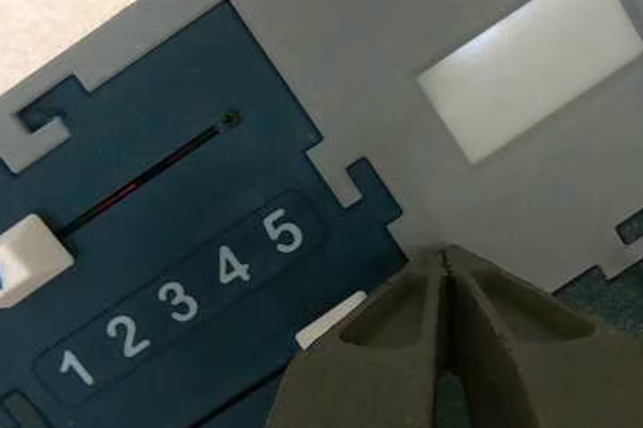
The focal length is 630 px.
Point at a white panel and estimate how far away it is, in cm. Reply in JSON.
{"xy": [531, 63], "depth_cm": 14.4}
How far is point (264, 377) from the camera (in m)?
0.151
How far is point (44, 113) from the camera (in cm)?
13.8
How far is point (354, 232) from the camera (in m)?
0.147
